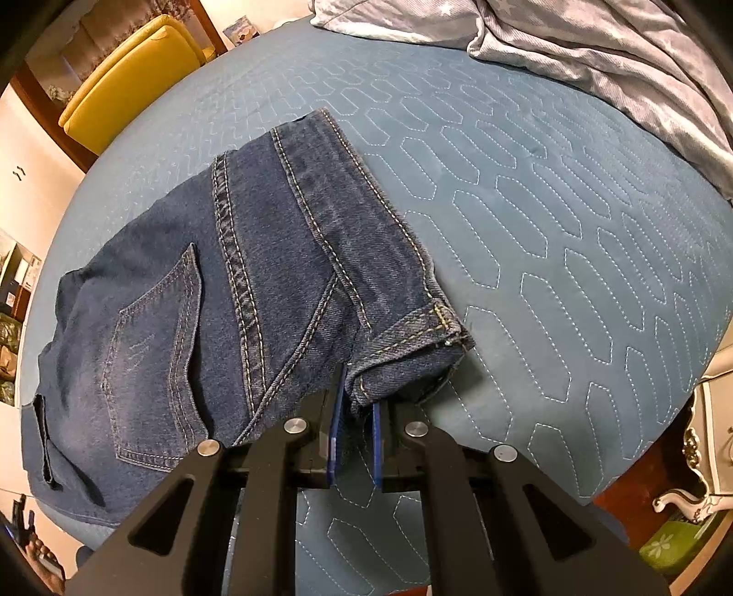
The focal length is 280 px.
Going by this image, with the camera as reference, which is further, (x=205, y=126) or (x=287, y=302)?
(x=205, y=126)

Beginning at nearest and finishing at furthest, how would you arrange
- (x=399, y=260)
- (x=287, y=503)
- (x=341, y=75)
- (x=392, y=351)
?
1. (x=287, y=503)
2. (x=392, y=351)
3. (x=399, y=260)
4. (x=341, y=75)

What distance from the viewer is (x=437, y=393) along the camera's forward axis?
121mm

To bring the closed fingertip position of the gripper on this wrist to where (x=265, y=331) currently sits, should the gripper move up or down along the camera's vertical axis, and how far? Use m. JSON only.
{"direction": "up", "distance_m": 0.022}

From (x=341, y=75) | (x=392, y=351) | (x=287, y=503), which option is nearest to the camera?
(x=287, y=503)

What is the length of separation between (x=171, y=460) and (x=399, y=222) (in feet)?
0.656

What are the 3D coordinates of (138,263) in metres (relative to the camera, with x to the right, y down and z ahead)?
(-0.199, -0.034, 0.181)

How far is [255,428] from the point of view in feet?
0.403

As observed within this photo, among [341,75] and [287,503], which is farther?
[341,75]

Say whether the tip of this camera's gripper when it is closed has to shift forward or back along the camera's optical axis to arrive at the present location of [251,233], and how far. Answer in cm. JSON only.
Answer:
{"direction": "forward", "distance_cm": 3.3}

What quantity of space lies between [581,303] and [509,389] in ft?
0.203

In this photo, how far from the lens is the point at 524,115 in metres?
0.181

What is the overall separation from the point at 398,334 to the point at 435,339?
0.016m

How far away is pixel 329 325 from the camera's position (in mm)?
135

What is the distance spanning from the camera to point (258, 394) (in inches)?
5.02

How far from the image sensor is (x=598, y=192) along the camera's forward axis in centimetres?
13.8

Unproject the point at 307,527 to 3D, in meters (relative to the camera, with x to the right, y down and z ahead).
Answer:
(-0.031, 0.112, 0.106)

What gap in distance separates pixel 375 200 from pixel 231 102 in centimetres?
40.8

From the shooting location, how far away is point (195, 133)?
323mm

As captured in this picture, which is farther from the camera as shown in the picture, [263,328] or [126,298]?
[126,298]

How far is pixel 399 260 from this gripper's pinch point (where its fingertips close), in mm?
59

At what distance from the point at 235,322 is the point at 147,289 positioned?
0.357 ft

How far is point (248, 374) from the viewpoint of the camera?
13.2cm

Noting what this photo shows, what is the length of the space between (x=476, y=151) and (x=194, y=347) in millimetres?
230

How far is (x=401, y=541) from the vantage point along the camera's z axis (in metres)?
0.096

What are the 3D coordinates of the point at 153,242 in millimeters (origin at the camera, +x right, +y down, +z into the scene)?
(-181, -51, 182)

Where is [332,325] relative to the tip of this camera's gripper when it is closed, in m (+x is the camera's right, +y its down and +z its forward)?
(-0.019, -0.026, 0.005)
